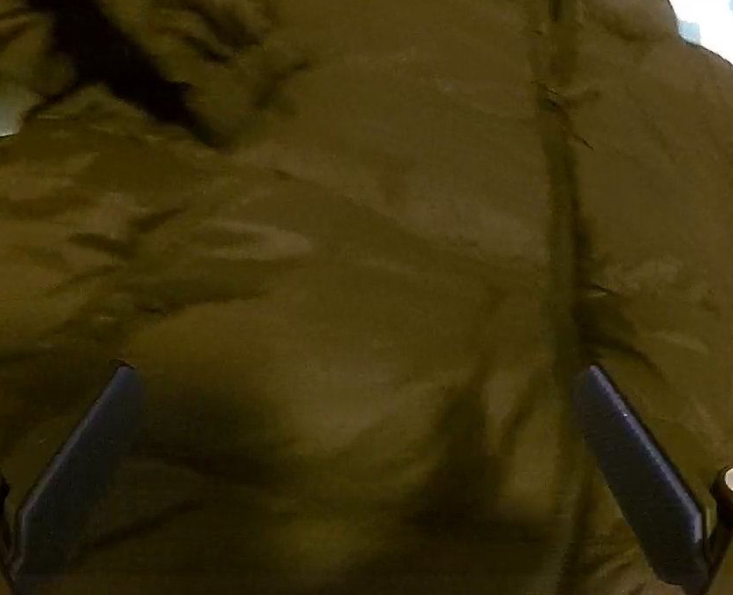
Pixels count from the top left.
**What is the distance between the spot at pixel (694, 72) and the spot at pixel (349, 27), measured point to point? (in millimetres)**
~266 mm

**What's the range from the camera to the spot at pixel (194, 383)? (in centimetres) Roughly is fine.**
The depth is 14 cm.

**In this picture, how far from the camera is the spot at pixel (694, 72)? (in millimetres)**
Looks like 330 mm.

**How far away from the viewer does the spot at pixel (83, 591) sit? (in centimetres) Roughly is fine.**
Roughly 12 cm.

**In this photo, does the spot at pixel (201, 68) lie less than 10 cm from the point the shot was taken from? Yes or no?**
no

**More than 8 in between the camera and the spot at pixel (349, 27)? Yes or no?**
yes

